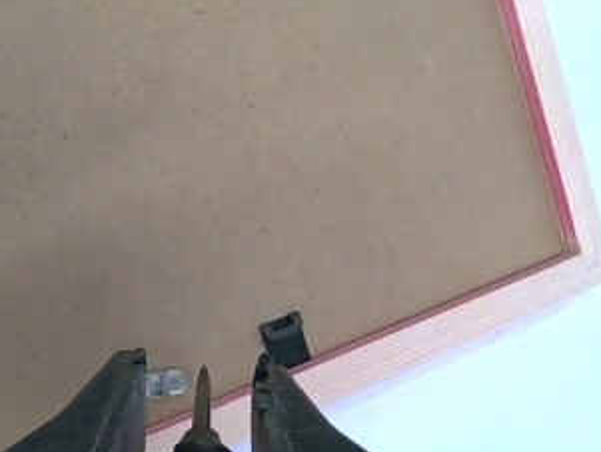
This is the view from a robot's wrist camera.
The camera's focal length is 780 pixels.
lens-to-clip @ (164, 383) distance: 9 inches.
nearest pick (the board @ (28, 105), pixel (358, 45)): The board @ (28, 105).
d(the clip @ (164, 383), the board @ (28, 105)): 4 inches.
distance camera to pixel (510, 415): 12 inches.
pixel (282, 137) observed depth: 10 inches.
